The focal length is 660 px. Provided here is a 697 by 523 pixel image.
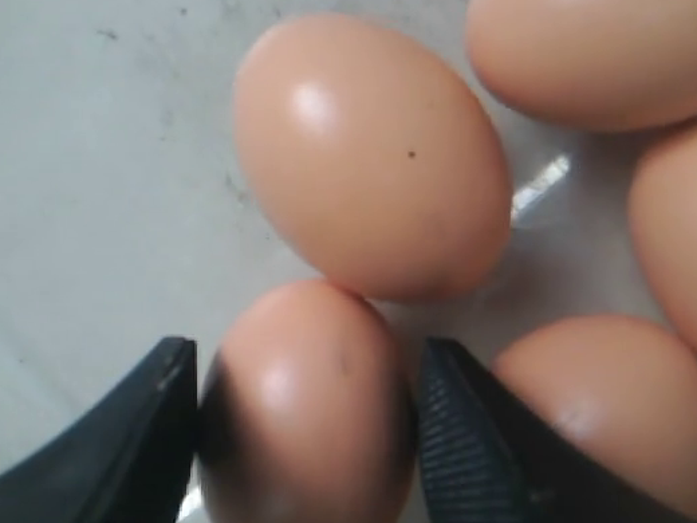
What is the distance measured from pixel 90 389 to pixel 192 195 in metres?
0.054

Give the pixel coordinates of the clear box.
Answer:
(38,157)

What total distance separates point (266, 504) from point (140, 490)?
20mm

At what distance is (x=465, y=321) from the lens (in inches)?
5.78

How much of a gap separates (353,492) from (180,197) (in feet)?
0.298

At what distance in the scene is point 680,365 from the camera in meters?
0.111

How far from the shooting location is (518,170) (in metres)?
0.140

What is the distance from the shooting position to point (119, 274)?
151 millimetres

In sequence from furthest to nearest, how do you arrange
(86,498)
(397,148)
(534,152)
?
(534,152), (397,148), (86,498)

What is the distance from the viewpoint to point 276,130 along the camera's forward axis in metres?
0.102

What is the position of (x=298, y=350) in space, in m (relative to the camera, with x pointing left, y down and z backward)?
(0.008, 0.014, -0.107)

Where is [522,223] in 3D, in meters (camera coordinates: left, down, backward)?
(-0.037, -0.008, -0.142)

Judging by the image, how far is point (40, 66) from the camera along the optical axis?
0.141 m

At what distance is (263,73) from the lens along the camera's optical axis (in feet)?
0.343

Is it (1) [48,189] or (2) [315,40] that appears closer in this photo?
(2) [315,40]

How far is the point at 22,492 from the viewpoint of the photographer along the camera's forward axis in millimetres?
69

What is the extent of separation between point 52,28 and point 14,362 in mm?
79

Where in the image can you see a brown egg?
(303, 432)

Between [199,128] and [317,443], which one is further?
[199,128]
